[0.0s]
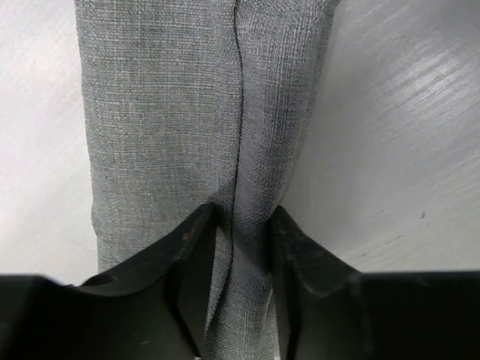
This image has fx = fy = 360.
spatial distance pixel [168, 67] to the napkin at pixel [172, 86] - 0.7 cm
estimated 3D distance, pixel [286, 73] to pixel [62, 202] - 12.5 cm
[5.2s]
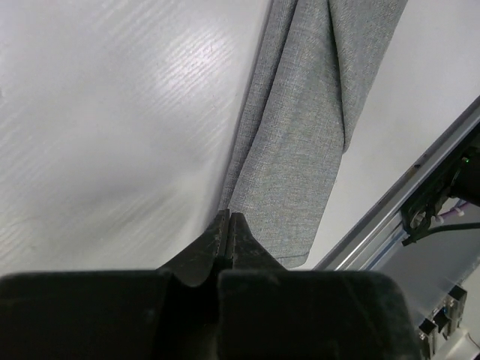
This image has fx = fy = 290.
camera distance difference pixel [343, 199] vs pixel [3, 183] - 14.8 cm
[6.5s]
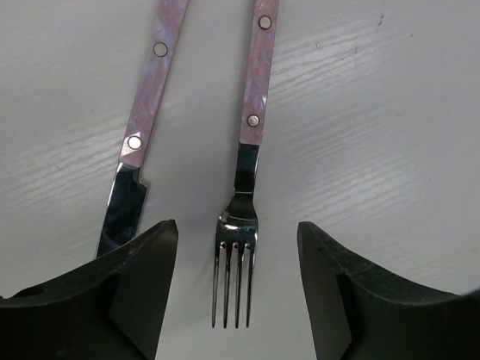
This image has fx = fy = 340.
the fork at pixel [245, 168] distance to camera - 18.2 cm
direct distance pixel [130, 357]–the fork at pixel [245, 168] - 11.2 cm
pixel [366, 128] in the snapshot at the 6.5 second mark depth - 18.9 cm
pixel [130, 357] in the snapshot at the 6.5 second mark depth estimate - 9.1 cm
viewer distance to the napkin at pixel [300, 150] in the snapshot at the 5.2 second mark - 18.1 cm
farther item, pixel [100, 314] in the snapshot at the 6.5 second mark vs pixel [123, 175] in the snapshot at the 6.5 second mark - pixel [123, 175] in the snapshot at the 6.5 second mark
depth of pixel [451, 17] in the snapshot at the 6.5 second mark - 18.0 cm
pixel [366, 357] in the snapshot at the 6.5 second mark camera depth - 6.3 cm
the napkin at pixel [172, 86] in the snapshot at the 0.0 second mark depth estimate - 13.3 cm
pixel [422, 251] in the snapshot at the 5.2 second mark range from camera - 45.4 cm
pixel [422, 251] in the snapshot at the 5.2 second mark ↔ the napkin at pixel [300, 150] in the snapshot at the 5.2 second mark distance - 38.8 cm
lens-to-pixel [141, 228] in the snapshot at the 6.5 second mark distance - 19.0 cm
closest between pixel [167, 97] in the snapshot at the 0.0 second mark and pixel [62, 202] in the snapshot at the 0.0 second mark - pixel [167, 97] in the snapshot at the 0.0 second mark
